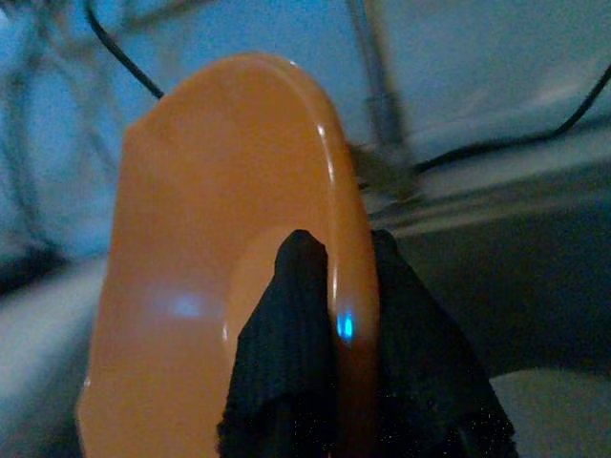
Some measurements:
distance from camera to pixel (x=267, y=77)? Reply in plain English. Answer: Somewhere near 0.111 metres.
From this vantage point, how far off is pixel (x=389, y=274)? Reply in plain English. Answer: Around 0.072 metres.
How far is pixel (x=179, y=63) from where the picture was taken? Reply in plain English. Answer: It's about 0.321 metres away.
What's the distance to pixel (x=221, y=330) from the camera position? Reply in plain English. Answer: Roughly 0.190 metres from the viewpoint.
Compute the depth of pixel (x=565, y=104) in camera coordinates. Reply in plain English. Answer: Roughly 0.311 metres from the viewpoint.
